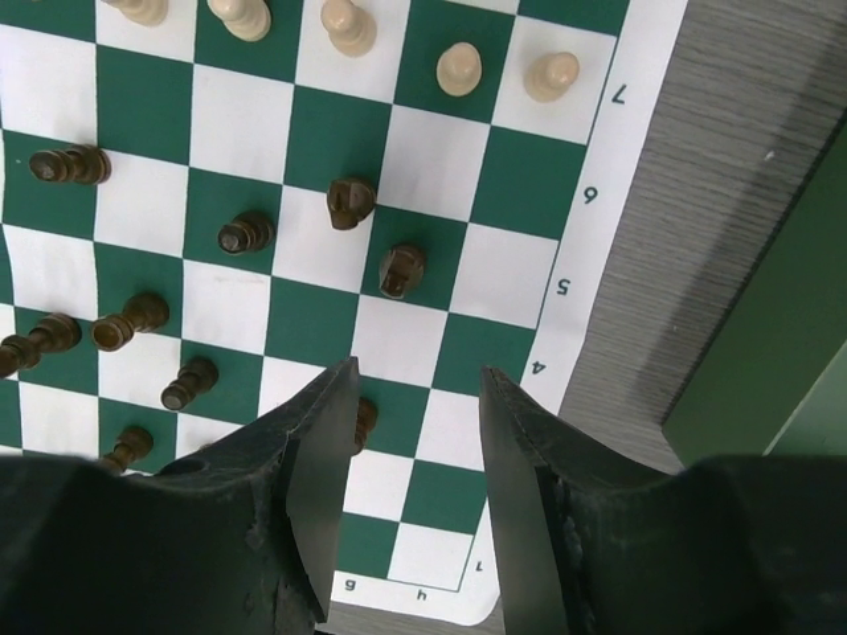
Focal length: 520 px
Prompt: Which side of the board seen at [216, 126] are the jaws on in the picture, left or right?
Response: right

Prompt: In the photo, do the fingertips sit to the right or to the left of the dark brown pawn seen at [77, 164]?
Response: right

